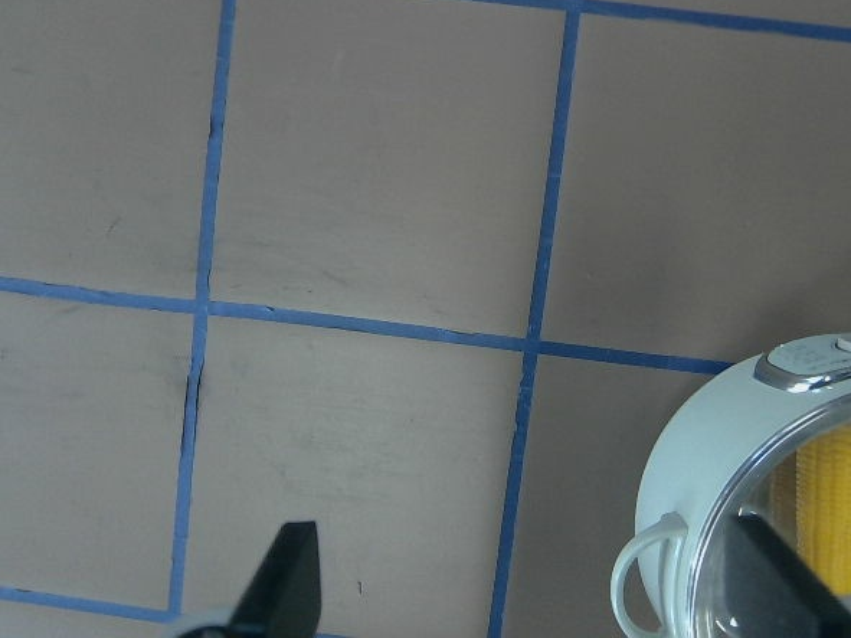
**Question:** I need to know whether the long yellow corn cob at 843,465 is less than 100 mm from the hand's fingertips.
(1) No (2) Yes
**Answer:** (1)

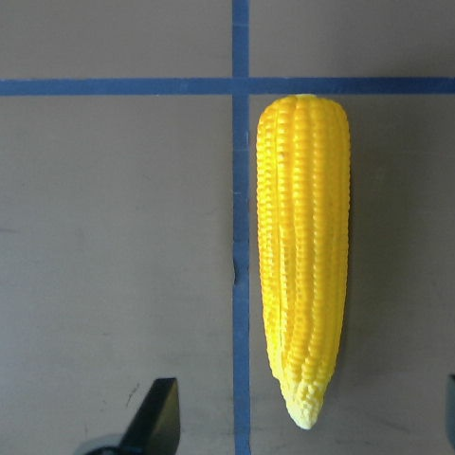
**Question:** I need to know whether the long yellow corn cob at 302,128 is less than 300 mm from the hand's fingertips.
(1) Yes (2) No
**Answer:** (1)

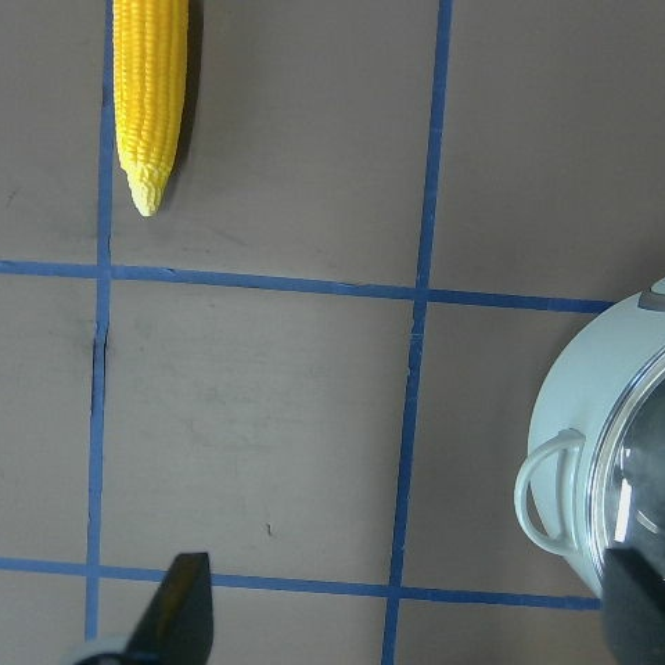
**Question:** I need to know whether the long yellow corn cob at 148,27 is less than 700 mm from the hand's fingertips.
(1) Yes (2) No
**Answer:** (1)

